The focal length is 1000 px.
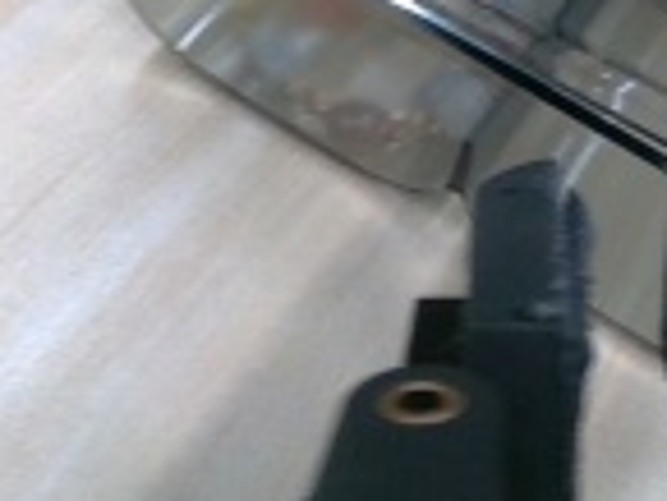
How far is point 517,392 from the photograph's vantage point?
2.95 inches

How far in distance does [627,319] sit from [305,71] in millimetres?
60

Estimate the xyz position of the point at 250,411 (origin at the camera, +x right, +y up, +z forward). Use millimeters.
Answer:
(-10, -22, 144)

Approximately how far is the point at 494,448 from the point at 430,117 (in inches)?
3.10

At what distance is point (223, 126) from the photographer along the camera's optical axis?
0.534ft

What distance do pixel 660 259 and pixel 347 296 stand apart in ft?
0.159

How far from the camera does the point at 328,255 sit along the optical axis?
0.154 meters

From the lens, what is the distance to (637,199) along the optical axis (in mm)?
110

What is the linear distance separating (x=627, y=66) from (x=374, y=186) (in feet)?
0.167

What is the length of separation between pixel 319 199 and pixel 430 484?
0.321 ft

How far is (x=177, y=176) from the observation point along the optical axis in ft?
0.522

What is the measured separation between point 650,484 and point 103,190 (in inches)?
3.60

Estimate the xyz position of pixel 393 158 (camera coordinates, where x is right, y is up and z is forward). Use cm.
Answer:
(1.0, 1.4, 15.4)

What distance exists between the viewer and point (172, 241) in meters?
0.154

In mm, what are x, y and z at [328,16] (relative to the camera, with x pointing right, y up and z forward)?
(0, 31, 132)

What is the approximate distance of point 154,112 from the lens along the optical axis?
0.163m

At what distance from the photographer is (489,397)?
70 mm

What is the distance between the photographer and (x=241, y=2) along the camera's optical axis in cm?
14.1
